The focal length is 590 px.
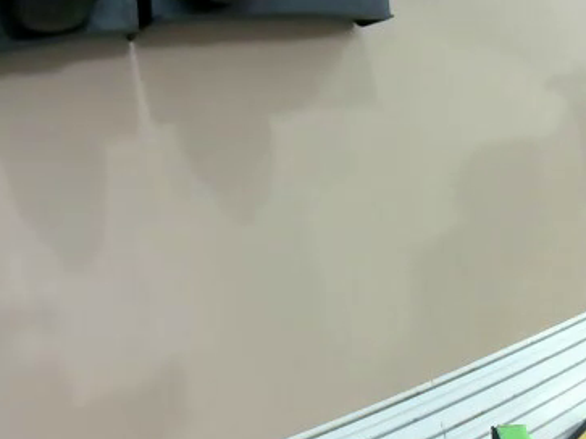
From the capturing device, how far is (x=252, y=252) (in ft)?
1.568

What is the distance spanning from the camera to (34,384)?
39.3 centimetres

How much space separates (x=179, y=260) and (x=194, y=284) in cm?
2.2

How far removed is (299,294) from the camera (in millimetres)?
488

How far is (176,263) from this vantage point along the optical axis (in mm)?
452

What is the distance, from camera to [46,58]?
436mm

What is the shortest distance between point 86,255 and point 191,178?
0.342 feet

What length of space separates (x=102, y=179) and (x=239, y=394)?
7.93 inches

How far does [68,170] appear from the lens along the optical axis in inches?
16.96

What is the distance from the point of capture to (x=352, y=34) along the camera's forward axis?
55.5 centimetres

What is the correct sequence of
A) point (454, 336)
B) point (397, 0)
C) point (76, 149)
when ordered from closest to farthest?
1. point (76, 149)
2. point (454, 336)
3. point (397, 0)

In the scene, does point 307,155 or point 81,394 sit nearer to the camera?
point 81,394

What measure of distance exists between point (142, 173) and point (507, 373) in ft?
1.796

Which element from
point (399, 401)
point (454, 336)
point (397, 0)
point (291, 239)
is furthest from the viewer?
point (399, 401)

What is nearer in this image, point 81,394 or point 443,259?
point 81,394

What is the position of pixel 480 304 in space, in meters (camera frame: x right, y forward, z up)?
(0.187, 0.562, -0.083)

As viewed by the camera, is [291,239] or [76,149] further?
[291,239]

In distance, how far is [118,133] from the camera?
1.480 ft

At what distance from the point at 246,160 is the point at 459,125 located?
0.237 meters

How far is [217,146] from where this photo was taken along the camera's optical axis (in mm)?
482

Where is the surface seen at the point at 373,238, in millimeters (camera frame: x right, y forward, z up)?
(73, 525, -16)

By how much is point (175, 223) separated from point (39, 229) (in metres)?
0.107

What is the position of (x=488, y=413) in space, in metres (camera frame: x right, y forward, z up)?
(0.256, 0.708, -0.251)
